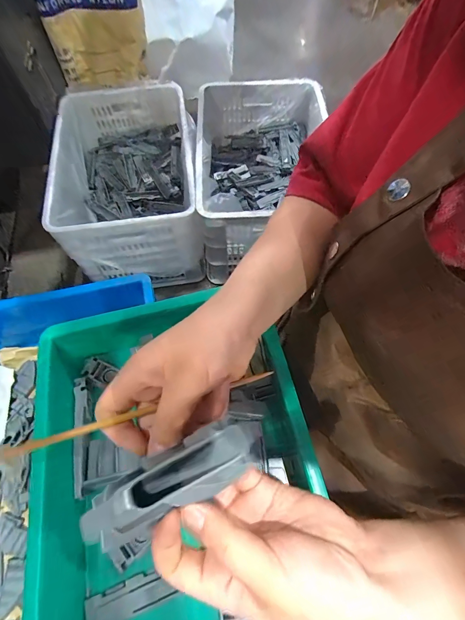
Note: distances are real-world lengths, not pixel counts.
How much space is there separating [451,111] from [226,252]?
2.239 ft

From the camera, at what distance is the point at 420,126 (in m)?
0.21

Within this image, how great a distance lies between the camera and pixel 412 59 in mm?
217

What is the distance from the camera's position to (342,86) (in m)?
1.59

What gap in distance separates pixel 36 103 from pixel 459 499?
4.155ft

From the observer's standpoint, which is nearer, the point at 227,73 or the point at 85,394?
the point at 85,394

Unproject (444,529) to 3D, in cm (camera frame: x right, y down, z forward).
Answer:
(14.3, 14.8, 21.0)

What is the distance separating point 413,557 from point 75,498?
307mm

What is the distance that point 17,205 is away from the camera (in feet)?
3.43

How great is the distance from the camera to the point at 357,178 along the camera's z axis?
0.29 m

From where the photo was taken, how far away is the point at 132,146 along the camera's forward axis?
100.7 cm

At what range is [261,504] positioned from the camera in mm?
212

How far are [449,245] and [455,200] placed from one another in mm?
25

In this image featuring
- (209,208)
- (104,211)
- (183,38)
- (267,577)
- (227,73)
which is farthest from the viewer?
(227,73)

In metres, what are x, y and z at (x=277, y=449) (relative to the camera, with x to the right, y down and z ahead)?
(0.050, 0.157, 0.352)

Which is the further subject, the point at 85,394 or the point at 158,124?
the point at 158,124

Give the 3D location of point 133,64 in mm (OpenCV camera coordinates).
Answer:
(-325, -805, 1024)

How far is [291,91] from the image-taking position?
3.096ft

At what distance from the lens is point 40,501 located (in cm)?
30.5

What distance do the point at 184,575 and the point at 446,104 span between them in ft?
1.08

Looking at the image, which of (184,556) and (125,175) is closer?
(184,556)

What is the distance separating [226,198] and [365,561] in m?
0.80

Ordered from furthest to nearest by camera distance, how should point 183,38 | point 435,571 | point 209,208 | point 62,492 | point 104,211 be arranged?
point 183,38 → point 104,211 → point 209,208 → point 62,492 → point 435,571
